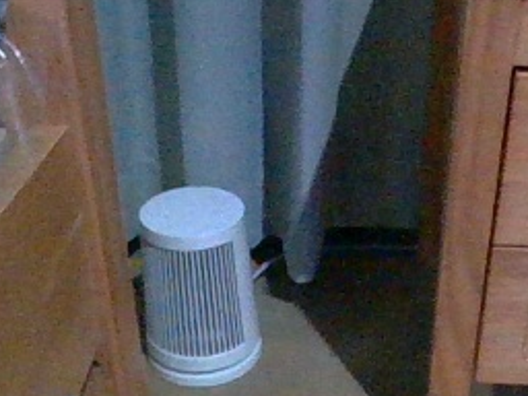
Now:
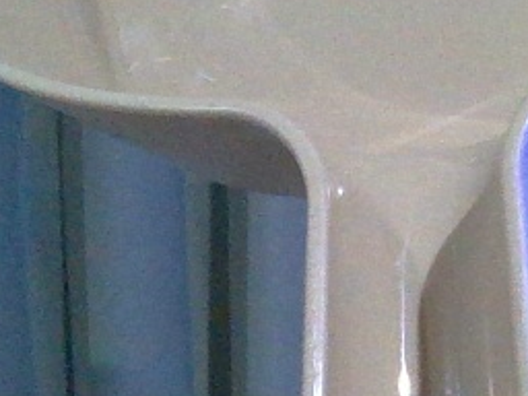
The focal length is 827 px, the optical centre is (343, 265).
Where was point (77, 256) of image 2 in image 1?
out of view
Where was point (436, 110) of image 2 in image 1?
out of view
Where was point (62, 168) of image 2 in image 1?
out of view
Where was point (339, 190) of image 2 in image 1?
out of view
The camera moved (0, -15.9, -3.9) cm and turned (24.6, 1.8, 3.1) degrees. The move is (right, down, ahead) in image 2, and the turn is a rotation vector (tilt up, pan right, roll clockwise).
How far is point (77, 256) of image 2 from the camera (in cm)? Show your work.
Match in image 1: out of view, so can't triangulate
Depth by eye ≈ 71.7 cm
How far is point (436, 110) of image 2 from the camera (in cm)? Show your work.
Match in image 1: out of view, so can't triangulate
Depth by eye ≈ 17.3 cm
